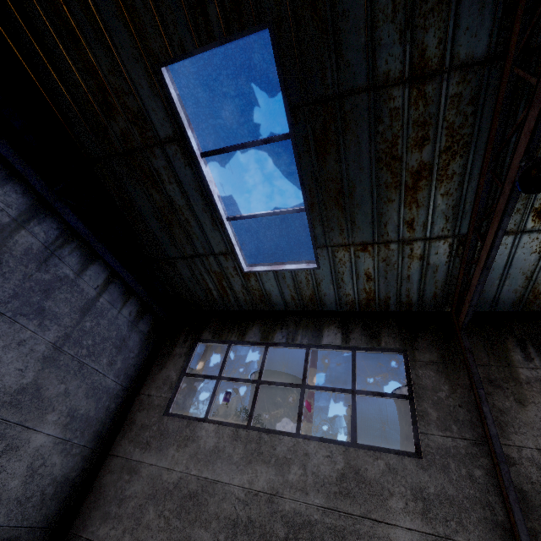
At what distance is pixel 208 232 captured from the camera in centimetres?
646

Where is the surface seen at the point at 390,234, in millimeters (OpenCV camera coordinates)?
(2394, -719, 5414)

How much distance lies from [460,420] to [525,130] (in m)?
4.70

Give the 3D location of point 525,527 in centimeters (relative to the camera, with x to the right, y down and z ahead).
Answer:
(349, 351, 370)

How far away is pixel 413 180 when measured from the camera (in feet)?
15.2

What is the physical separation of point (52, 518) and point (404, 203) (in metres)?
9.11

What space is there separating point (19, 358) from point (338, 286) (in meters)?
6.61

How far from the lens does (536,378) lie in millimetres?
5008

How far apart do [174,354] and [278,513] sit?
4576mm

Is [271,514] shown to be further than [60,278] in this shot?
No

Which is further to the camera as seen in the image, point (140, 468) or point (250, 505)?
point (140, 468)

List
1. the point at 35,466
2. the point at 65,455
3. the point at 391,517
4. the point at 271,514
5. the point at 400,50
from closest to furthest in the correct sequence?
the point at 400,50 < the point at 391,517 < the point at 271,514 < the point at 35,466 < the point at 65,455

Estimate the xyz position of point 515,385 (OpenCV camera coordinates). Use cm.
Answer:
(455, 213, 503)

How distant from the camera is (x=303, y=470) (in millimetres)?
5043

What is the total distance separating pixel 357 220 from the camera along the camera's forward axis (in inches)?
211

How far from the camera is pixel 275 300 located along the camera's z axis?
24.7ft

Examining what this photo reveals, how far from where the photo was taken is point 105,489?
5.79 meters

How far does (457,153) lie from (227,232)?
14.8 feet

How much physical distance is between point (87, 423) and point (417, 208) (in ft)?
27.1

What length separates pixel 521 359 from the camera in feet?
17.3

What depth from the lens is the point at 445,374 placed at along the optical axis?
5473 mm

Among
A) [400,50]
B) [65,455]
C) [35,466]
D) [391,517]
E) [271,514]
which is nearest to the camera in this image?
[400,50]

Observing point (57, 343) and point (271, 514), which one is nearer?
point (271, 514)
